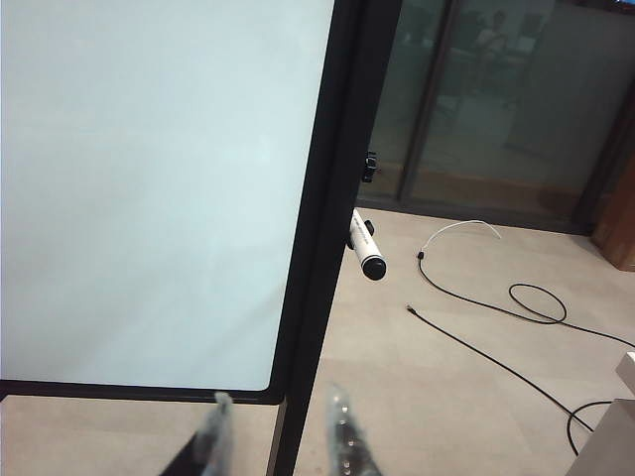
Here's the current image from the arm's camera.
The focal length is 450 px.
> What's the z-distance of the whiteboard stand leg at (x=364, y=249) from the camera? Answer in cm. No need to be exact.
29
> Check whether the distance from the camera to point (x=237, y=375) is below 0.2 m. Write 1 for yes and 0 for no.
0
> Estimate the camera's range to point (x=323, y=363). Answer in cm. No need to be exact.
137
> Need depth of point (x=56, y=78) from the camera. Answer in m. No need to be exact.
0.26
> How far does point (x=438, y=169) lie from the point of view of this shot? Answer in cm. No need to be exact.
242
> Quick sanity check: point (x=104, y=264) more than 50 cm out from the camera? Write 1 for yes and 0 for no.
0
